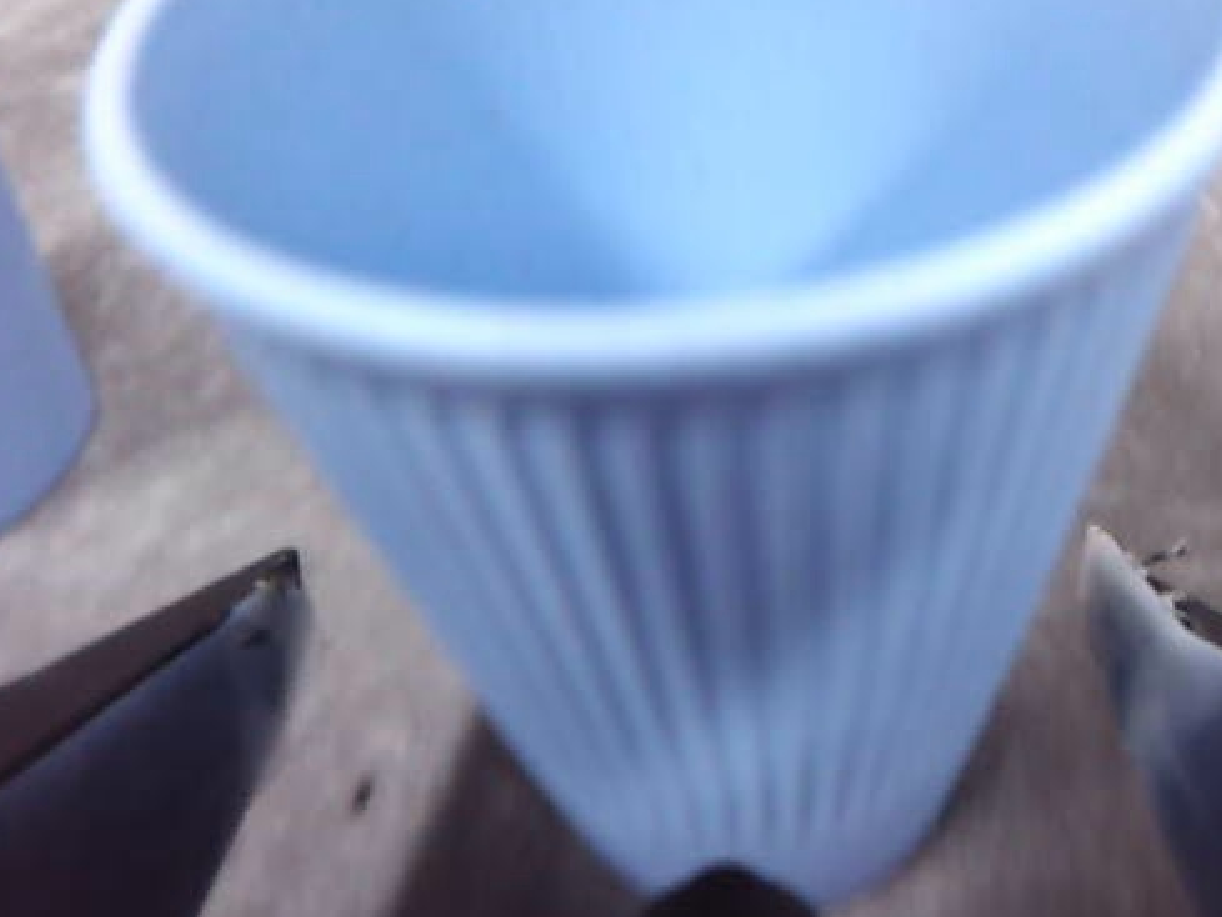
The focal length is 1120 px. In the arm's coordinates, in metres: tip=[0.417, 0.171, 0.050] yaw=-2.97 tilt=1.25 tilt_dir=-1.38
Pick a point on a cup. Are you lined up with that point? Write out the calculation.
Cup: pixel (690, 273)
Going straight down, the gripper lands at: (717, 733)
Offset right in the picture ≈ -0.002 m
Offset up in the picture ≈ 0.031 m
Picture right, in the arm's axes = (cos(yaw), sin(yaw)) = (cos(-2.97), sin(-2.97)) = (-0.985, -0.171)
Picture up, in the arm's axes = (-sin(yaw), cos(yaw)) = (0.171, -0.985)
Move = offset right × picture right + offset up × picture up = -0.002 × (-0.985, -0.171) + 0.031 × (0.171, -0.985) = (0.007, -0.030) m
New position = tip + move = (0.417, 0.171) + (0.007, -0.030) = (0.424, 0.141) m
Length of the move = √(0.007² + (-0.030)²) = 0.031 m
Lined up (within 0.02 m)? 0.031 ≥ 0.02, so no
